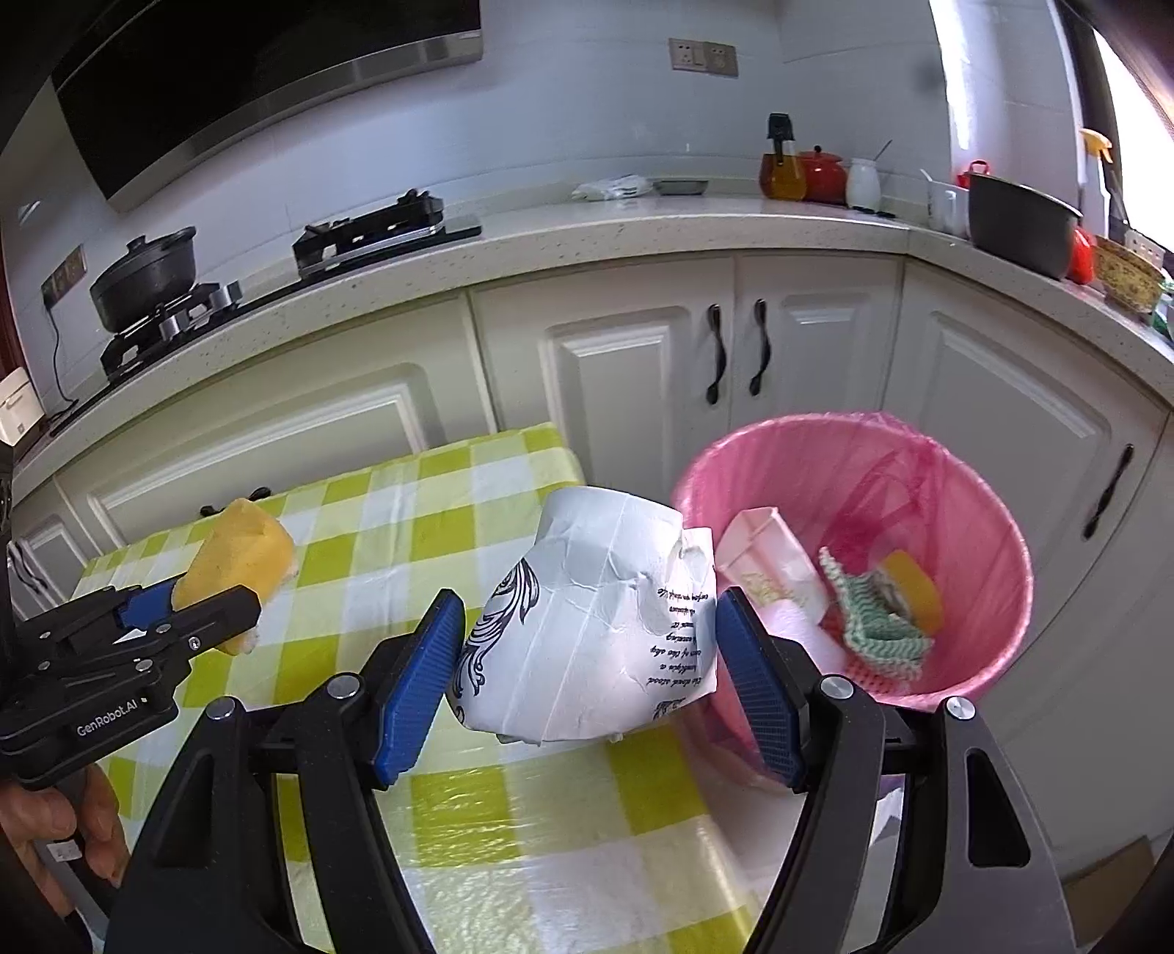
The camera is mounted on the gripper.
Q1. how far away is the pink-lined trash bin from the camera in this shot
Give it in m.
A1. 0.231

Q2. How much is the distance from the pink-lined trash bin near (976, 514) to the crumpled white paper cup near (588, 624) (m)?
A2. 0.302

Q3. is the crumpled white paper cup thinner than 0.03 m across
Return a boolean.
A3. False

